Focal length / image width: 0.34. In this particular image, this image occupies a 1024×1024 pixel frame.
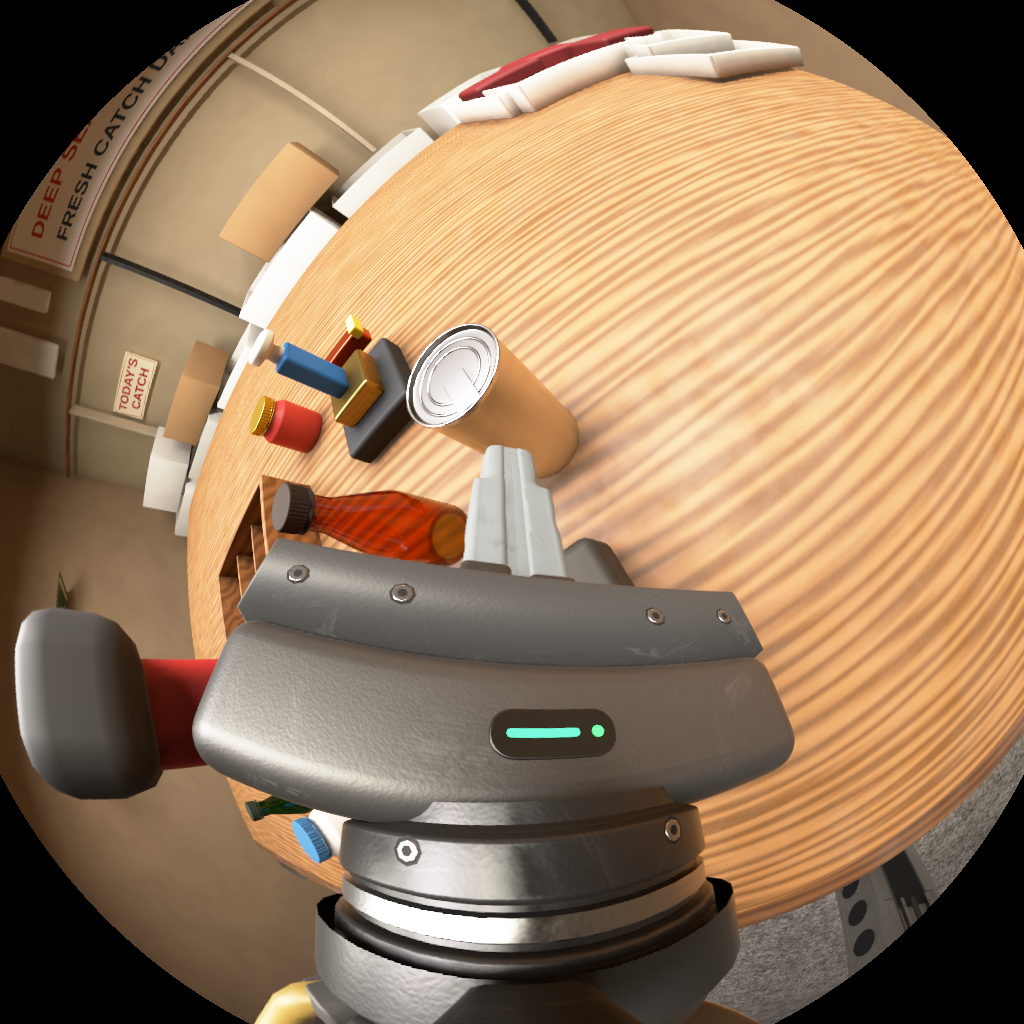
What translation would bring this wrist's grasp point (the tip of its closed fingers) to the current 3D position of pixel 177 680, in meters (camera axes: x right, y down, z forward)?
(-0.066, 0.055, -0.110)

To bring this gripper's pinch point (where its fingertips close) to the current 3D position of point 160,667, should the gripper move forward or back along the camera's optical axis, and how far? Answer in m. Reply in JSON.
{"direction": "back", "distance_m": 0.112}

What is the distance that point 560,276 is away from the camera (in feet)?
0.904

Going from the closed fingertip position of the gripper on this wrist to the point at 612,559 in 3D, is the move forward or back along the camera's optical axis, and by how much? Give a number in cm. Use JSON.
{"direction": "forward", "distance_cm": 4.2}

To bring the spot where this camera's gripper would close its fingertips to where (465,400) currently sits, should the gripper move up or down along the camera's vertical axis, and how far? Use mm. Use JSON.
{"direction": "up", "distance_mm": 33}

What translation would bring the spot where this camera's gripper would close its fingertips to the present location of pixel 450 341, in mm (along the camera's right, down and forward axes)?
(-31, -75, 24)

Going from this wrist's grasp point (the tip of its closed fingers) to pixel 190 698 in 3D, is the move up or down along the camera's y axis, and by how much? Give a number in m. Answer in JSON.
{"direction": "down", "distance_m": 0.058}

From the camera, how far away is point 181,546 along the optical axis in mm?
2299

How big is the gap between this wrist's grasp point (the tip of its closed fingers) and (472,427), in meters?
0.032

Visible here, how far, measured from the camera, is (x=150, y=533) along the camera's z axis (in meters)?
2.026

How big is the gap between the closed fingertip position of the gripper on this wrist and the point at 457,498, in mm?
147

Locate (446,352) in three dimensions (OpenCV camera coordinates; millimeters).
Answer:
(-36, -88, 175)

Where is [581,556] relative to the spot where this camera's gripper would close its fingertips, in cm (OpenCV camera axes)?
(3.9, 4.3, 2.8)

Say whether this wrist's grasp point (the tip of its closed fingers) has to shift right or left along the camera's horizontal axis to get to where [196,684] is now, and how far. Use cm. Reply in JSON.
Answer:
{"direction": "left", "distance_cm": 6.3}

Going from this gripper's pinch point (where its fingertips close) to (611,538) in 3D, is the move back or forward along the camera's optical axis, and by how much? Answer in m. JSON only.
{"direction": "forward", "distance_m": 0.069}

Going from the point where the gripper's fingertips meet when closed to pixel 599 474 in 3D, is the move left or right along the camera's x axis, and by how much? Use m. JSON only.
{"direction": "right", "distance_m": 0.063}

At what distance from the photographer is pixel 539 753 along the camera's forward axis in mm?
39

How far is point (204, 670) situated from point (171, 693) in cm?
1.1
